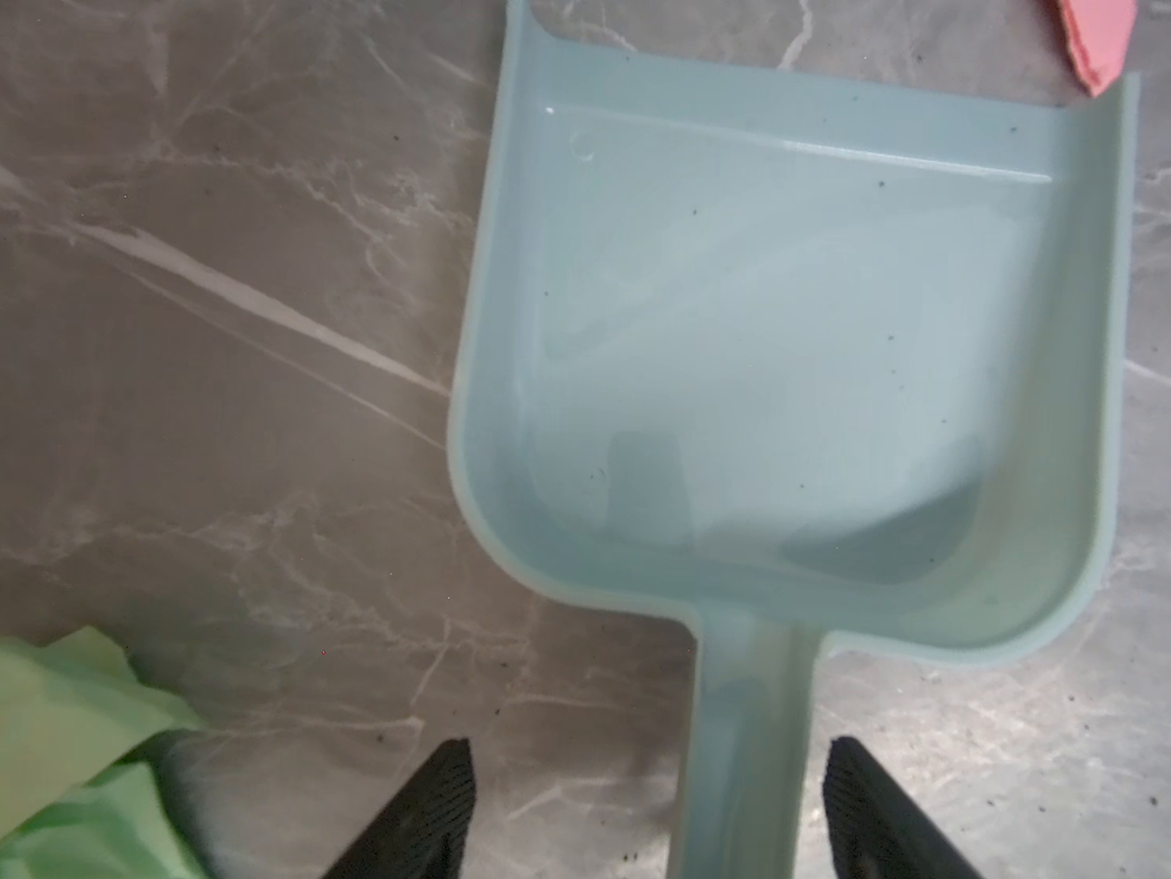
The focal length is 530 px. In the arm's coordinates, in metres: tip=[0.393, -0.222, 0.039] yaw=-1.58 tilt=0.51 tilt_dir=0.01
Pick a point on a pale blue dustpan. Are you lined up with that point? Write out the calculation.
Pale blue dustpan: at (783, 427)
Where the gripper would land: (647, 715)
Error right in the picture ~ 0.030 m
Error up in the picture ~ 0.060 m
Picture right, in the arm's axes = (cos(yaw), sin(yaw)) = (cos(-1.58), sin(-1.58)) = (-0.009, -1.000)
Picture up, in the arm's axes = (-sin(yaw), cos(yaw)) = (1.000, -0.009)
Move = error right * picture right + error up * picture up = 0.030 * (-0.009, -1.000) + 0.060 * (1.000, -0.009) = (0.060, -0.031) m
Target = tip + move = (0.393, -0.222) + (0.060, -0.031) = (0.453, -0.253) m
Length of the move = sqrt(0.060**2 + (-0.031)**2) = 0.068 m
Lined up (within 0.02 m)? 0.068 >= 0.02, so no
